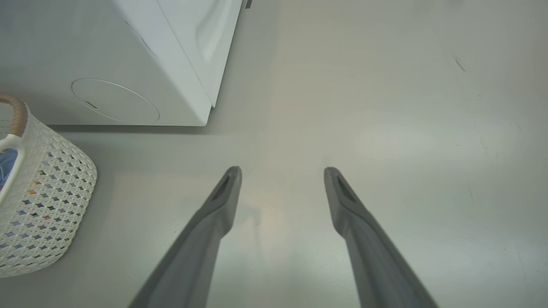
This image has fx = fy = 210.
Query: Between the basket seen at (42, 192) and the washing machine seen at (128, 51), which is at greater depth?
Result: The more distant is the basket.
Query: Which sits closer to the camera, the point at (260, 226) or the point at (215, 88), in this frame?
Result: The point at (260, 226) sits closer.
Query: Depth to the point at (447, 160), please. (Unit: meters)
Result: Looks like 0.312 m.
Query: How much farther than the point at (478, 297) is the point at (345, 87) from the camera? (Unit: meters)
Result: By about 0.164 m.
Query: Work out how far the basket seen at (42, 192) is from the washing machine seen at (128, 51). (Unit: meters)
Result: They're about 0.209 m apart.
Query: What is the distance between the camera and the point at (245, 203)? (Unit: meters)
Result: Roughly 0.312 m.
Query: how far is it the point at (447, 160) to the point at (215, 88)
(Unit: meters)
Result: Straight line: 0.397 m.
